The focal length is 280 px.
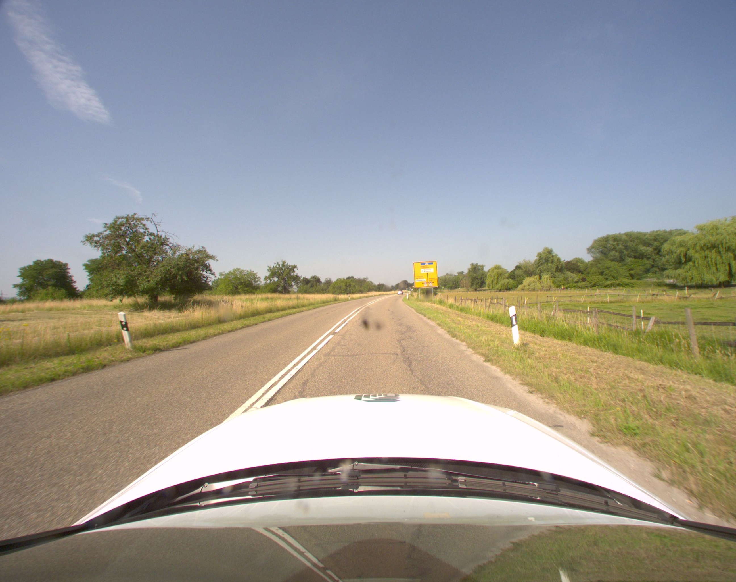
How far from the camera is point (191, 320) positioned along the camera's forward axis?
11.8m

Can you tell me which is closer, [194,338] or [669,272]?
[194,338]

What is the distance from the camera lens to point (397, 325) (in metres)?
11.6

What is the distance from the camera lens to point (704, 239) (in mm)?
52994

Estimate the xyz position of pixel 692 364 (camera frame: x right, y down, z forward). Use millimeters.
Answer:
(6843, 1583, 5890)

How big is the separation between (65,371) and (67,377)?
193 millimetres

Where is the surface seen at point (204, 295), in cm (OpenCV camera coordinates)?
(-1626, 62, 2658)

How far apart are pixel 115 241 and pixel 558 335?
28747mm

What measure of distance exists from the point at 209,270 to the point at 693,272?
8216 centimetres

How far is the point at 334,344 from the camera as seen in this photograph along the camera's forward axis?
7.89 m

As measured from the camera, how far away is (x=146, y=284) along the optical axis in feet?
62.5

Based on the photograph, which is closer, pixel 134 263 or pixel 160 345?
pixel 160 345

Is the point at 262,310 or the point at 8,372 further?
the point at 262,310

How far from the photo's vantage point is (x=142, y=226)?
21076mm

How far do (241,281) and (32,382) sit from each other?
67.3 meters

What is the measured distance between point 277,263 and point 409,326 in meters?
63.0

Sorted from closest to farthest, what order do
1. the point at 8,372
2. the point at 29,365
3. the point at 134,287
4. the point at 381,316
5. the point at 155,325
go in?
the point at 8,372, the point at 29,365, the point at 155,325, the point at 381,316, the point at 134,287

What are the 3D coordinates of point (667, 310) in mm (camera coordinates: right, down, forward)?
(27357, 1905, 25564)

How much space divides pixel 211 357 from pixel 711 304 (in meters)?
45.2

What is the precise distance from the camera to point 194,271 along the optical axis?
1992 cm

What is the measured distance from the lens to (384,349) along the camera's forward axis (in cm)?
693

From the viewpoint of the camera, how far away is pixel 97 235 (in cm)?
1918

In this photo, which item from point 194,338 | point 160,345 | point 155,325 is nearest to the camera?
point 160,345
